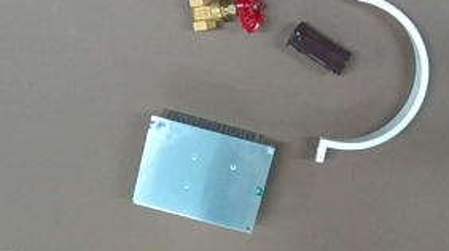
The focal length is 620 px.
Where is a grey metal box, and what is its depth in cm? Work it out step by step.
Location: (203, 175)
Edge pixels: (142, 154), (267, 187)
Apparent size = √((267 - 142)² + (187 - 154)²) = 129 px
Real size ≈ 13.2 cm
Distance = focal length · real size / apparent size = 620 · 13.2 / 129 = 63.4 cm
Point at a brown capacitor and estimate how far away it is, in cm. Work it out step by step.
Location: (319, 46)
Edge pixels: (294, 31), (347, 66)
Apparent size = √((347 - 294)² + (66 - 31)²) = 64 px
Real size ≈ 6.4 cm
Distance = focal length · real size / apparent size = 620 · 6.4 / 64 = 62.0 cm
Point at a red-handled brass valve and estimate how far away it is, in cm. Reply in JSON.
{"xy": [228, 8], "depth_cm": 61.8}
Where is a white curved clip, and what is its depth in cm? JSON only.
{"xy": [424, 67], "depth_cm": 61.8}
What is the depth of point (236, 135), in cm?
63.6
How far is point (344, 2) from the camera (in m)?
0.64
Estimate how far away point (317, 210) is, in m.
0.67
